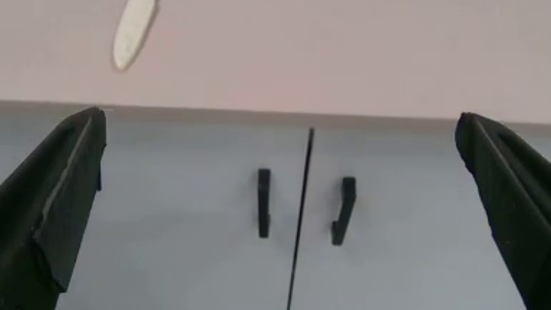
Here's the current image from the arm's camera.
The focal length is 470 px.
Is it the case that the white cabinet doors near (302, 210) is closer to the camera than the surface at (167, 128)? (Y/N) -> N.
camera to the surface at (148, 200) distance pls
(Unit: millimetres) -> 484mm.
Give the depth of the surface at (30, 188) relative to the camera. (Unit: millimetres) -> 90mm.
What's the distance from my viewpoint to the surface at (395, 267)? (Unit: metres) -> 0.569m.
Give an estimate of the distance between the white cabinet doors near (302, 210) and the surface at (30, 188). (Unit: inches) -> 16.2in.
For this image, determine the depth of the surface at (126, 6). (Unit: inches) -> 16.1in.
